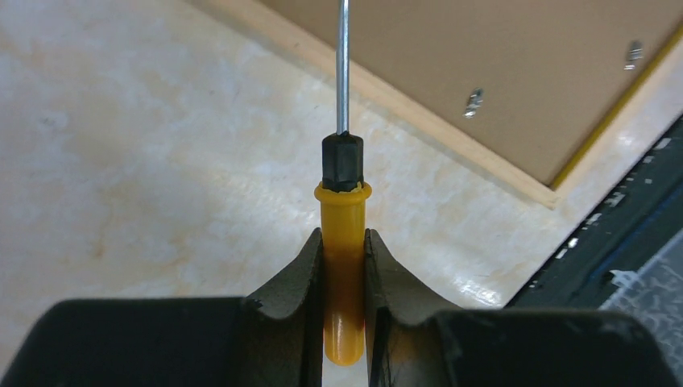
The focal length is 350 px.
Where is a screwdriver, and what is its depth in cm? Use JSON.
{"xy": [342, 191], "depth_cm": 11.3}
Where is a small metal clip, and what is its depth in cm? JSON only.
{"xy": [475, 100], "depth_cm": 27.1}
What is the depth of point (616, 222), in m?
0.37
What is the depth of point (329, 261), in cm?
12.0
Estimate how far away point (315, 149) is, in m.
0.27
